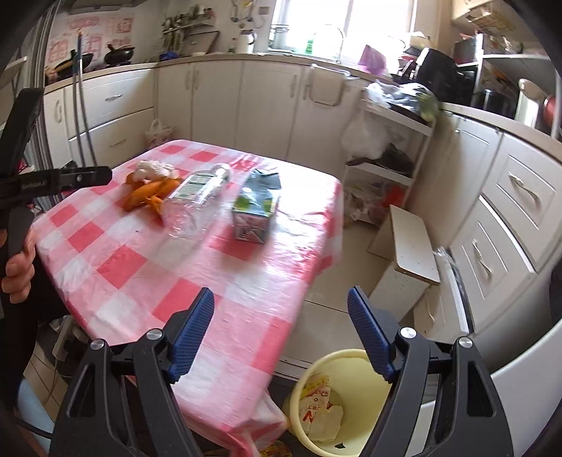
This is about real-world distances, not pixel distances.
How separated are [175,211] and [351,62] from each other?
1417 mm

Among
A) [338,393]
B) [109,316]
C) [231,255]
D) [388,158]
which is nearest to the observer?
[109,316]

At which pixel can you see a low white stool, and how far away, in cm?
(407, 246), 56.0 cm

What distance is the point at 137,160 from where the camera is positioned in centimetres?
39.9

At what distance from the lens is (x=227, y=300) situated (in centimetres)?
19.1

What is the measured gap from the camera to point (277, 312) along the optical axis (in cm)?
18.9

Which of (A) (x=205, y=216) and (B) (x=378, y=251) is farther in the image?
(B) (x=378, y=251)

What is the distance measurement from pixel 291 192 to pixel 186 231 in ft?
0.603

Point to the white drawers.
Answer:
(506,225)

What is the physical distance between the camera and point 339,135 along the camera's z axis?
93.3 cm

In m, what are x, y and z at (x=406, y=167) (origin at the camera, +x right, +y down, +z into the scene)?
(0.552, -0.308, 0.810)

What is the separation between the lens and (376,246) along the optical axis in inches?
32.25

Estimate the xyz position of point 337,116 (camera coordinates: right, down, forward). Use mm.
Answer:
(260, -565, 885)

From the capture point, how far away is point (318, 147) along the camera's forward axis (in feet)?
3.295

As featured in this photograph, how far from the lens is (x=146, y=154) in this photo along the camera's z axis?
0.425m

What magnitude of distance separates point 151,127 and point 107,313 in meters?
1.393

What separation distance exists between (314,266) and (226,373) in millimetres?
150

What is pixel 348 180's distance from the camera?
1.033 meters

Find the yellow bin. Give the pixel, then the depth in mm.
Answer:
(355, 404), 352 mm

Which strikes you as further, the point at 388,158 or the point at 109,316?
the point at 388,158
